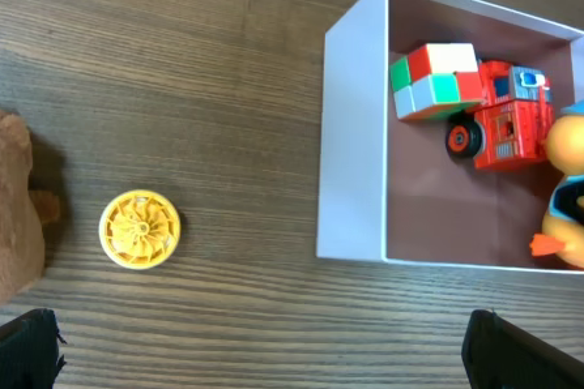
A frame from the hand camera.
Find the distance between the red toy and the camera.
approximately 34.4 cm

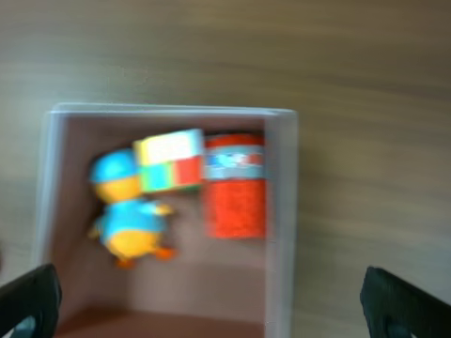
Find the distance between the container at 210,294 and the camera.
approximately 31.1 cm

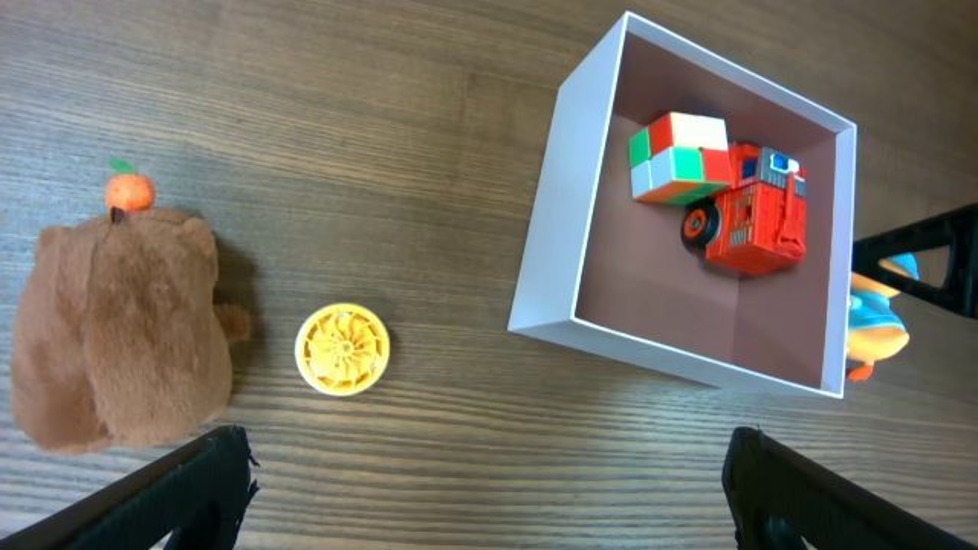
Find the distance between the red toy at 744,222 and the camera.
approximately 34.0 cm

